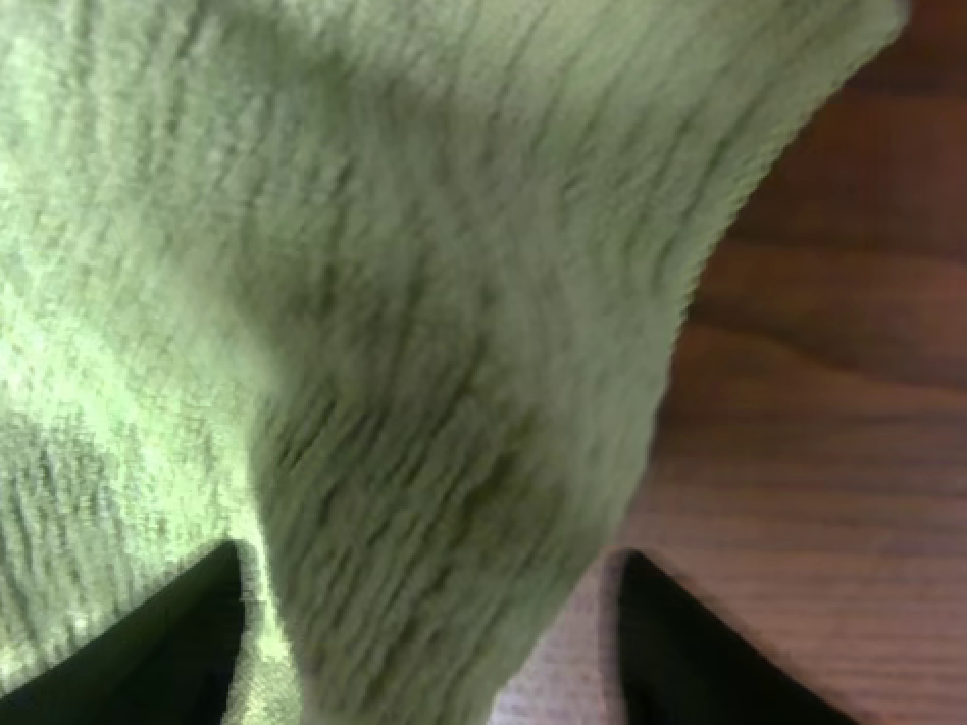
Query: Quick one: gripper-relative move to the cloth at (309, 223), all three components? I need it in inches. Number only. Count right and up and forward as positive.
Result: [-0.8, +1.7, +1.8]
